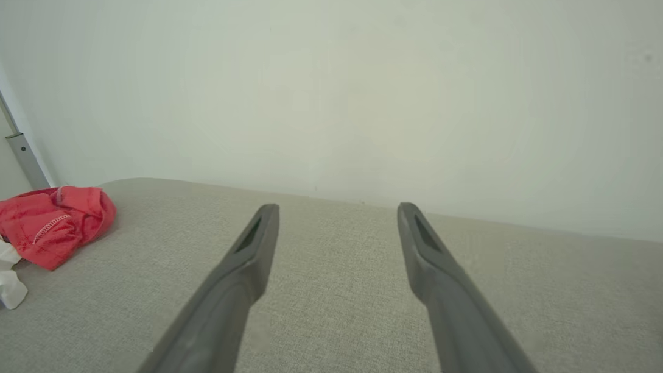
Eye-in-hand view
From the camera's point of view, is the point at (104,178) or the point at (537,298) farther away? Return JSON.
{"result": "point at (104,178)"}

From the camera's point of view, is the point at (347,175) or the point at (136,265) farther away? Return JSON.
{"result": "point at (347,175)"}

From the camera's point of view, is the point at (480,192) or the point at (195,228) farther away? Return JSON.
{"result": "point at (480,192)"}

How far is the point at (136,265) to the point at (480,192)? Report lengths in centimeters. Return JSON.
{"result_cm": 50.9}

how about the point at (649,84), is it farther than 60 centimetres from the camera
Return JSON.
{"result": false}

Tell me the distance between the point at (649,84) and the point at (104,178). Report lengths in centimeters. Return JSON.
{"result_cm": 121.3}

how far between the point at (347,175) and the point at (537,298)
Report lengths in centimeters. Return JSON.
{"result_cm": 39.3}

